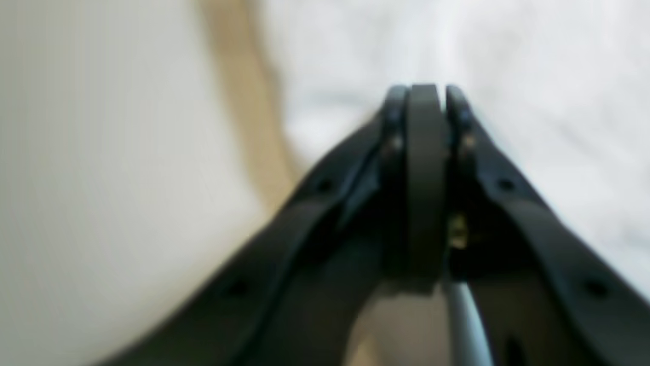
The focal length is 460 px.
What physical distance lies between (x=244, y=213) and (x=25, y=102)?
0.077 meters

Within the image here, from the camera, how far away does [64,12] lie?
16.2 centimetres

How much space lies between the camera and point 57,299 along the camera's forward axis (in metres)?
0.152

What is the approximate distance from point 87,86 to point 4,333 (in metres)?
0.073

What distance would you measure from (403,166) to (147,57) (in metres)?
0.099

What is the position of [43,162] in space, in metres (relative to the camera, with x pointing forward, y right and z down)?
(0.158, -0.082, -0.007)

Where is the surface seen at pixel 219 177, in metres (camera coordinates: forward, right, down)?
(0.149, -0.030, -0.002)

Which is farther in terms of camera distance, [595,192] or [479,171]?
[595,192]

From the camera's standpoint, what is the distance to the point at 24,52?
163 millimetres

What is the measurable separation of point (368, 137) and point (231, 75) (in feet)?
0.219

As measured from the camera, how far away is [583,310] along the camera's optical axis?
5.6cm

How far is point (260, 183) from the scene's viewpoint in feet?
0.470

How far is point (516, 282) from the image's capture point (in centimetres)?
7.2

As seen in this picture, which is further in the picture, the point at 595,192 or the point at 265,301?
the point at 595,192

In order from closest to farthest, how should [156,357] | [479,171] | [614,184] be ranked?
[156,357]
[479,171]
[614,184]

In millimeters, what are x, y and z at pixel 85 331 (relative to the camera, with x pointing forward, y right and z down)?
(149, -65, 41)

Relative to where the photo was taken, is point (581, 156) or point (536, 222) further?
point (581, 156)

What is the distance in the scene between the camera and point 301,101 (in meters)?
0.135

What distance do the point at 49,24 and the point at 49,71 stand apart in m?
0.016

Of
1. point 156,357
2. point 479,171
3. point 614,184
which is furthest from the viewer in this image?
point 614,184

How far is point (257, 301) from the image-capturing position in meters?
0.066

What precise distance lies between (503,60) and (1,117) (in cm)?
15.5

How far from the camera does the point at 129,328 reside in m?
0.146
